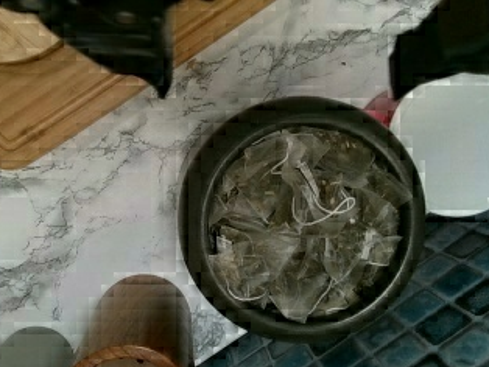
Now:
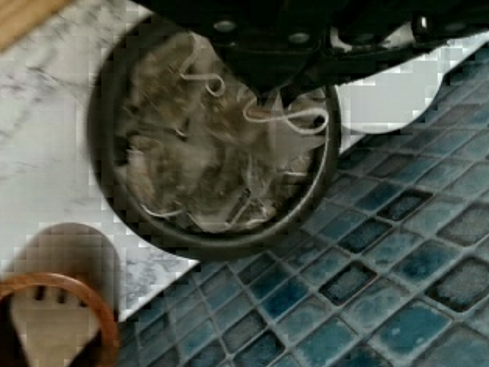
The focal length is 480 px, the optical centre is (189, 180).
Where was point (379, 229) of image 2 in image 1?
[457, 320]
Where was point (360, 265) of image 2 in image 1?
[439, 360]
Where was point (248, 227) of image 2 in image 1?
[327, 313]
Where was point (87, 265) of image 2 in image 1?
[170, 332]
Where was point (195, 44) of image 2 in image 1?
[288, 144]
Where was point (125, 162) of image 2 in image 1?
[214, 250]
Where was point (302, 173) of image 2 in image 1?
[386, 264]
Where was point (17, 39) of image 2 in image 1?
[114, 108]
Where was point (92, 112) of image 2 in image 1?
[186, 198]
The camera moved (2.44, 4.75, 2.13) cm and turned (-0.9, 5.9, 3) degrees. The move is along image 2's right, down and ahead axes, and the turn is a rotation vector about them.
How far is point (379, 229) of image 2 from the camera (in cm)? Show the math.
Same point in image 1: (457, 320)
Lens distortion: small
Without the rotation = (457, 320) rotated by (0.9, -5.9, -3) degrees = (401, 293)
Shift in y = 293 - 229 = 64 px
Pixels from centre = 293 - 180 = 113 px
Depth = (focal length * move down - pixels from centre * move ahead) / shift = (480 * 4.75 - 113 * 2.13) / 64 = (2280 - 240.69) / 64 = 2039.31 / 64 = 31.9 cm
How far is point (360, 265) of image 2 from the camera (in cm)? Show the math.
Same point in image 1: (439, 360)
Lens distortion: small
Without the rotation = (439, 360) rotated by (0.9, -5.9, -3) degrees = (386, 332)
Shift in y = 332 - 265 = 67 px
Pixels from centre = 332 - 180 = 152 px
Depth = (focal length * move down - pixels from centre * move ahead) / shift = (480 * 4.75 - 152 * 2.13) / 67 = (2280 - 323.76) / 67 = 1956.24 / 67 = 29.2 cm
